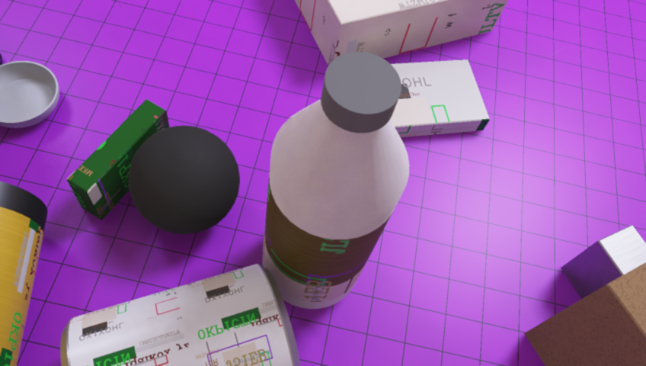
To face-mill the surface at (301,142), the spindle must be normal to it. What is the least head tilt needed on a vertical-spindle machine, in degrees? 62
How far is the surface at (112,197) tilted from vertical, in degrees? 0
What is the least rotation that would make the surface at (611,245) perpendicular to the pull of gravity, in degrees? 0
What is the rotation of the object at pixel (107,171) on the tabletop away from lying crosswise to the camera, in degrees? 59
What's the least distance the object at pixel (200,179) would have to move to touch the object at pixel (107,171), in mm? 5
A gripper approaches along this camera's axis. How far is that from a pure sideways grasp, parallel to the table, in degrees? 61
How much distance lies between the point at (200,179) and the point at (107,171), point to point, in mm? 65
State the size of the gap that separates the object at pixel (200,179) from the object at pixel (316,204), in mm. 25
